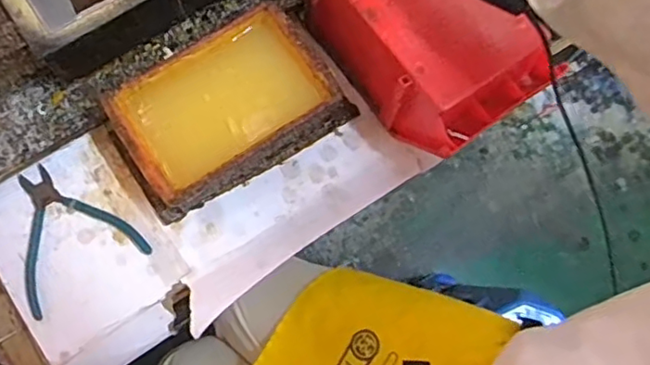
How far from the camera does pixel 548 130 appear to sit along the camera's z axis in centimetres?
156.6

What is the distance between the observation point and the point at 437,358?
0.566m

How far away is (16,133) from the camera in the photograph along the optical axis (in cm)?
60.8

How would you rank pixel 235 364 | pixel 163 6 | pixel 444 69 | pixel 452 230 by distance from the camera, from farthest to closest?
pixel 452 230, pixel 235 364, pixel 163 6, pixel 444 69

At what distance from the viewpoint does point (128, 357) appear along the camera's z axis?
1.931 feet

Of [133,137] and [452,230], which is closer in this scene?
[133,137]

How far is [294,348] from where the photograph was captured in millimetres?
631

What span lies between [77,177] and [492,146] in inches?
45.55

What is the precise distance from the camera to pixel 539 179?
1544mm

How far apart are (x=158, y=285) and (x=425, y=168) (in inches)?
11.61

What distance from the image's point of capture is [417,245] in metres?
1.455

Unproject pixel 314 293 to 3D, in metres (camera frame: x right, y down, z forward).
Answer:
(-0.012, 0.120, 0.645)

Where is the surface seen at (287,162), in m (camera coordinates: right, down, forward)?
(-0.039, -0.022, 0.618)

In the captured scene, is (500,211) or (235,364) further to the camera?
(500,211)

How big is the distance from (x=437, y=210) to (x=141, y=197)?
3.243 ft

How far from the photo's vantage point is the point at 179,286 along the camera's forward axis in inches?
22.88

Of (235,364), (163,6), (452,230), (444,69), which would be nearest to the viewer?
(444,69)

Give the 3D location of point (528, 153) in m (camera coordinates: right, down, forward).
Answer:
(0.531, -0.078, 1.556)

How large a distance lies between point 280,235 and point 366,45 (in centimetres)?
20.7

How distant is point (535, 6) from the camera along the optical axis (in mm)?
435

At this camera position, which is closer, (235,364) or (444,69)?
(444,69)

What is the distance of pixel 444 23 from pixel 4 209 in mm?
473

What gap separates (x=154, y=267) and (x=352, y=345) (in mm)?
216
